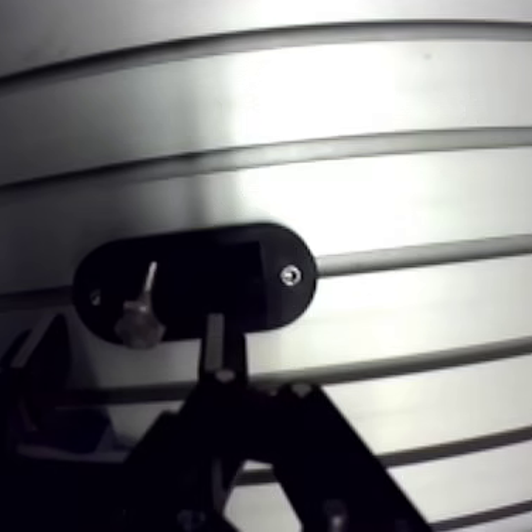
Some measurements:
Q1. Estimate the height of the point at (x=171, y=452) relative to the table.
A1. Measured up from the table, the point at (x=171, y=452) is at 13.5 cm.

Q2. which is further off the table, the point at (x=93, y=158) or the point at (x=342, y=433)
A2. Of the point at (x=93, y=158) and the point at (x=342, y=433), the point at (x=342, y=433) is higher.

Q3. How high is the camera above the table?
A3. The camera is 22.8 cm above the table.

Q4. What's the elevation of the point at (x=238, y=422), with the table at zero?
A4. Measured up from the table, the point at (x=238, y=422) is at 11.1 cm.

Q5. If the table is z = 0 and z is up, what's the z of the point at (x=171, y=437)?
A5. The point at (x=171, y=437) is 12.9 cm above the table.

